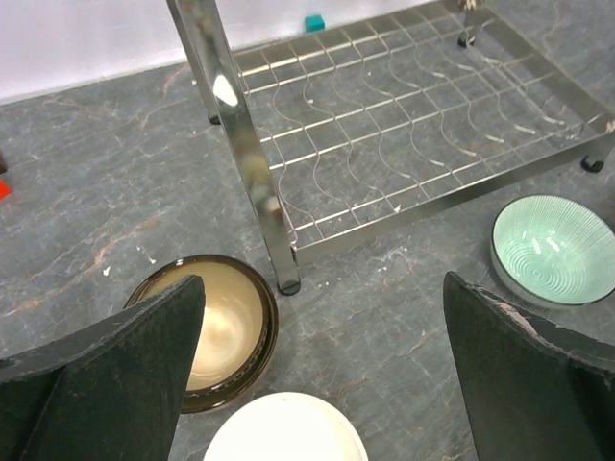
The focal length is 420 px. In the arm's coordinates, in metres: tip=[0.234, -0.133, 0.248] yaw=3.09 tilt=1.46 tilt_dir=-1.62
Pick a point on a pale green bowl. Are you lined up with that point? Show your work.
Pale green bowl: at (556, 254)
Spot straight below the gripper: (334, 408)
Offset right in the picture ≈ 0.220 m
Offset up in the picture ≈ 0.134 m
Picture right, in the arm's axes = (cos(yaw), sin(yaw)) = (cos(3.09), sin(3.09)) = (-0.999, 0.052)
Picture up, in the arm's axes = (-sin(yaw), cos(yaw)) = (-0.052, -0.999)
Move = offset right × picture right + offset up × picture up = 0.220 × (-0.999, 0.052) + 0.134 × (-0.052, -0.999) = (-0.227, -0.122) m
Goal = tip + move = (0.234, -0.133) + (-0.227, -0.122) = (0.007, -0.255) m
Length of the move = √((-0.227)² + (-0.122)²) = 0.258 m
Lined up (within 0.02 m)? 0.258 ≥ 0.02, so no
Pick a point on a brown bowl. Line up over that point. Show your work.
Brown bowl: at (240, 322)
Spot straight below the gripper: (334, 408)
Offset right in the picture ≈ -0.080 m
Offset up in the picture ≈ 0.066 m
Picture right, in the arm's axes = (cos(yaw), sin(yaw)) = (cos(3.09), sin(3.09)) = (-0.999, 0.052)
Picture up, in the arm's axes = (-sin(yaw), cos(yaw)) = (-0.052, -0.999)
Move = offset right × picture right + offset up × picture up = -0.080 × (-0.999, 0.052) + 0.066 × (-0.052, -0.999) = (0.076, -0.070) m
Goal = tip + move = (0.234, -0.133) + (0.076, -0.070) = (0.310, -0.203) m
Length of the move = √(0.076² + (-0.070)²) = 0.103 m
Lined up before moving (within 0.02 m)? 0.103 ≥ 0.02, so no
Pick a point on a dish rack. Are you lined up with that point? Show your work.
Dish rack: at (390, 114)
Spot straight below the gripper: (334, 408)
Offset right in the picture ≈ 0.080 m
Offset up in the picture ≈ 0.354 m
Picture right, in the arm's axes = (cos(yaw), sin(yaw)) = (cos(3.09), sin(3.09)) = (-0.999, 0.052)
Picture up, in the arm's axes = (-sin(yaw), cos(yaw)) = (-0.052, -0.999)
Move = offset right × picture right + offset up × picture up = 0.080 × (-0.999, 0.052) + 0.354 × (-0.052, -0.999) = (-0.098, -0.349) m
Goal = tip + move = (0.234, -0.133) + (-0.098, -0.349) = (0.136, -0.482) m
Length of the move = √((-0.098)² + (-0.349)²) = 0.362 m
Lined up (within 0.02 m)? 0.362 ≥ 0.02, so no
